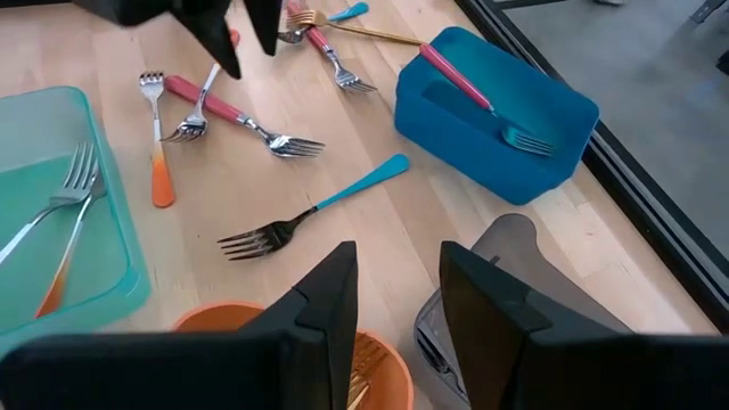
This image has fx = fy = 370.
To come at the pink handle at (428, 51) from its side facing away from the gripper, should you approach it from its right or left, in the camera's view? right
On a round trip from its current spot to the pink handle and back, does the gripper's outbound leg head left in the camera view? no
